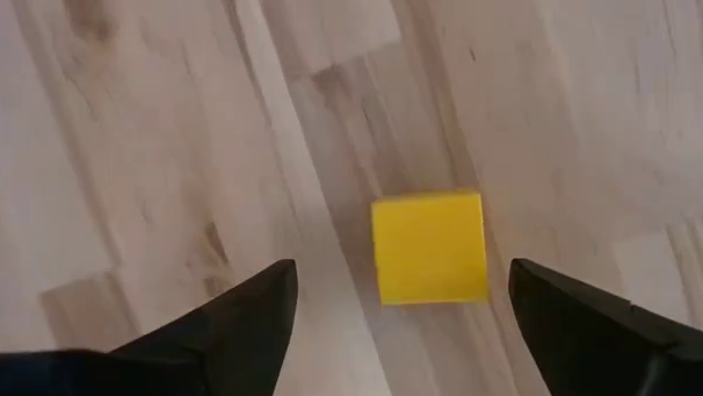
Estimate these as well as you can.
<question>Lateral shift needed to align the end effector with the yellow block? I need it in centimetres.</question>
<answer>0.5 to the right</answer>
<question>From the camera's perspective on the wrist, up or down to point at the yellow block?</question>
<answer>up</answer>
